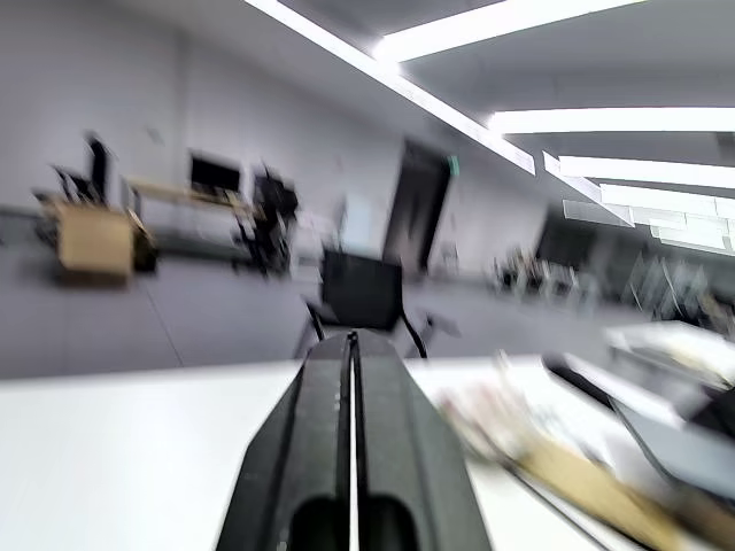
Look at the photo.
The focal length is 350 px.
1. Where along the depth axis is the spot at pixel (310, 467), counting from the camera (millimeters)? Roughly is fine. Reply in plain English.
The camera sees the spot at pixel (310, 467) at a depth of 62mm.
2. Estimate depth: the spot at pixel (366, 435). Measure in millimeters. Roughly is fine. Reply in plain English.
The camera sees the spot at pixel (366, 435) at a depth of 66mm.
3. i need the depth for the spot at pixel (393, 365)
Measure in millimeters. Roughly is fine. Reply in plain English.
The distance from the camera to the spot at pixel (393, 365) comes out to 79mm.
